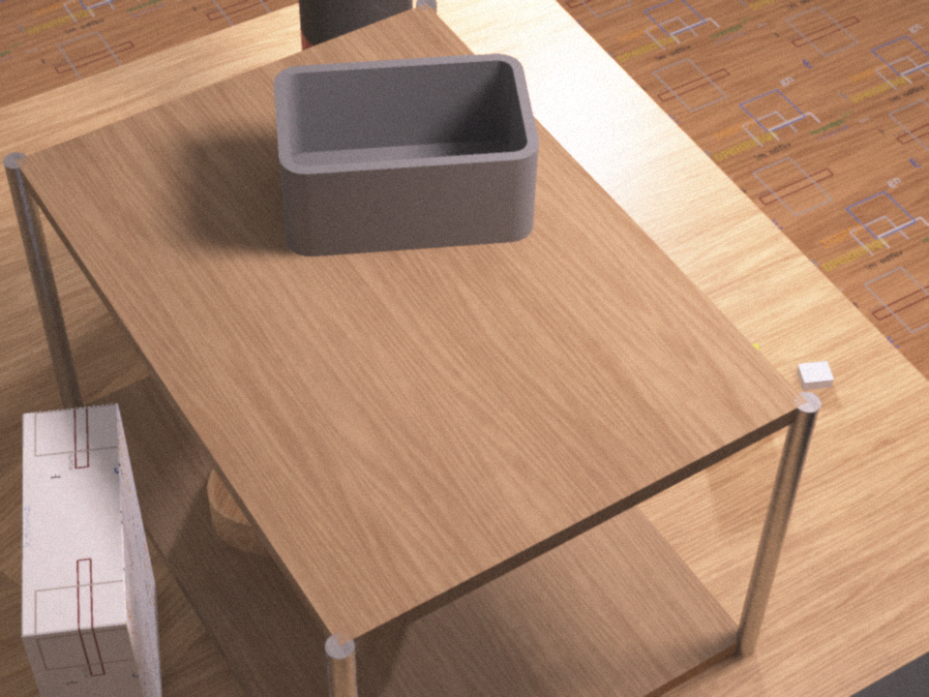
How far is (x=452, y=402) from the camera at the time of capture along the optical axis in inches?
39.75

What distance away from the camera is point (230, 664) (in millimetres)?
1189

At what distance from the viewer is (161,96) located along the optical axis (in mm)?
1567

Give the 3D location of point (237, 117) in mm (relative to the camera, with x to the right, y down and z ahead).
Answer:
(-147, -149, 1160)

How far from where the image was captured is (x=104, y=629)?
0.979m

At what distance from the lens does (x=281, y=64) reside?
47.04 inches

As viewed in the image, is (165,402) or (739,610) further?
(165,402)

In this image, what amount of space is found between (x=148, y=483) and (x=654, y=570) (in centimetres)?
36.3

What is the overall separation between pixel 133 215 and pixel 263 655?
0.306m

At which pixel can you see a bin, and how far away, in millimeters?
[404,129], 1130 millimeters

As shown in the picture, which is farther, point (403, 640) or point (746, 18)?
point (746, 18)

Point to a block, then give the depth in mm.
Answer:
[815,376], 1360 mm

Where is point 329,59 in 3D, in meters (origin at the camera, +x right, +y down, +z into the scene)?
(-0.090, -0.193, 1.199)

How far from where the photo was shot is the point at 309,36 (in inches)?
54.06

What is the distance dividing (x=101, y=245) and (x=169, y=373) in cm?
11.2

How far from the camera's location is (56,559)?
1.004 m

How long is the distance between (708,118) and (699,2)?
26.0 cm

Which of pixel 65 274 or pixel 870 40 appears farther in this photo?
pixel 870 40

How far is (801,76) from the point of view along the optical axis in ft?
8.571
